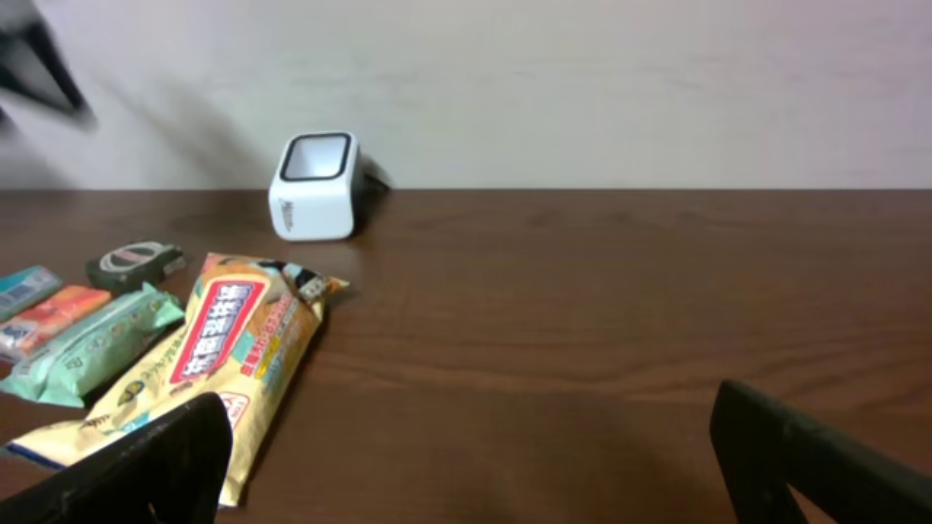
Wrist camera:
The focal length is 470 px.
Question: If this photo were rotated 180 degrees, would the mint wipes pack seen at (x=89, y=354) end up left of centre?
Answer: no

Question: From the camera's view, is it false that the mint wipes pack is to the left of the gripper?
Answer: no

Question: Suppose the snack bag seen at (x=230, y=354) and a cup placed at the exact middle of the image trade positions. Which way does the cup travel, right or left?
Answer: left

